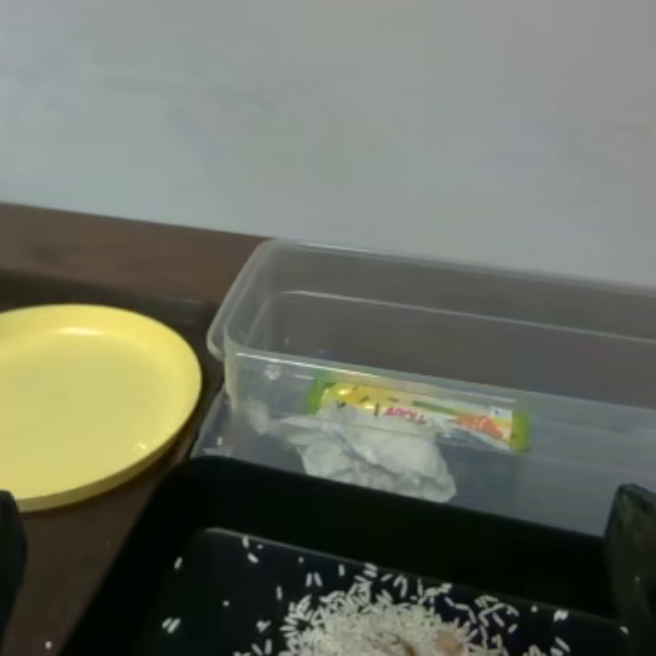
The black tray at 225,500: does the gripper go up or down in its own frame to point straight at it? down
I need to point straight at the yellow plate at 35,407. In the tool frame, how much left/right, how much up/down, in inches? left by 6.5 inches, then down by 4.9 inches
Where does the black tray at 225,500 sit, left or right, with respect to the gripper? left
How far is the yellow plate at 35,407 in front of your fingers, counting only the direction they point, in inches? 9.2 inches
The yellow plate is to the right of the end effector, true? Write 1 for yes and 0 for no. 0
